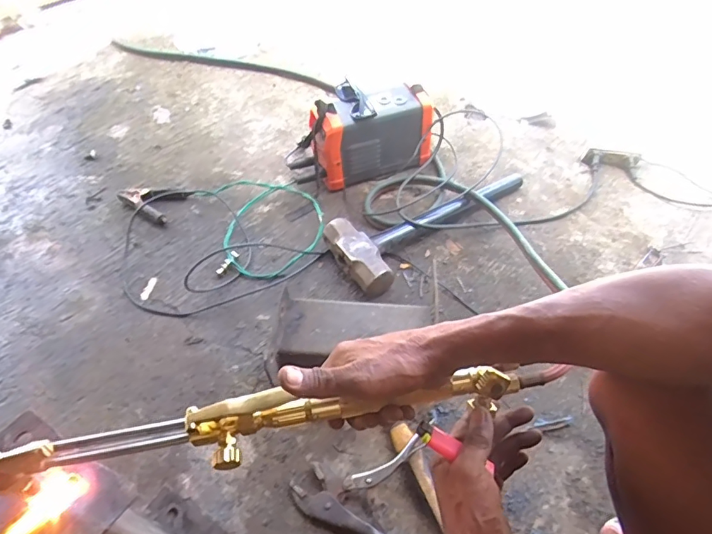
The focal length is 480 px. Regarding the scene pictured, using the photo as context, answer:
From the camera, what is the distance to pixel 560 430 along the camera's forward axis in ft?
2.191

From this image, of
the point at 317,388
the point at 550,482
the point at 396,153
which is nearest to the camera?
the point at 317,388

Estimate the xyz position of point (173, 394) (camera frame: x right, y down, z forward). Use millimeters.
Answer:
(-285, 201, 782)

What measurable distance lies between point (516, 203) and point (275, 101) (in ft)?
2.121

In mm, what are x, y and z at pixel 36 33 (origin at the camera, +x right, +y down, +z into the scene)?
(-891, -657, 1427)

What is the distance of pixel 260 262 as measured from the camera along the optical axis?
916 mm

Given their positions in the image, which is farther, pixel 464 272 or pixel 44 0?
pixel 44 0

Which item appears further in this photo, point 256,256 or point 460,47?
point 460,47

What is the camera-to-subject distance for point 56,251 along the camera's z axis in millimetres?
966

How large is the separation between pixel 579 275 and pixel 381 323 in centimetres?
39.2

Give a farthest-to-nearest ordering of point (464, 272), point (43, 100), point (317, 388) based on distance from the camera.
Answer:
point (43, 100), point (464, 272), point (317, 388)

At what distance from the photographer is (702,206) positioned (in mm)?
907

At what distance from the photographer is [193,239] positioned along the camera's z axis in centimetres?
96.5

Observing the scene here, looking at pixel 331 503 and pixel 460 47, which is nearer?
pixel 331 503

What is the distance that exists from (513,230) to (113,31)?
1.278 metres

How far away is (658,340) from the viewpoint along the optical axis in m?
0.305

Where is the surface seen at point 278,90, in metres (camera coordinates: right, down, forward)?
(-0.194, -0.452, 1.245)

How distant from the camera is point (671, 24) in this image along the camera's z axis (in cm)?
59.5

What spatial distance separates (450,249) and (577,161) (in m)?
0.388

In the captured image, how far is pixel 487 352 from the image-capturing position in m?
0.369

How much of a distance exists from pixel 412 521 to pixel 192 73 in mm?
1187

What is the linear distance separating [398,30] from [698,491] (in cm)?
118.3

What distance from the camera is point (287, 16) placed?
1320 mm
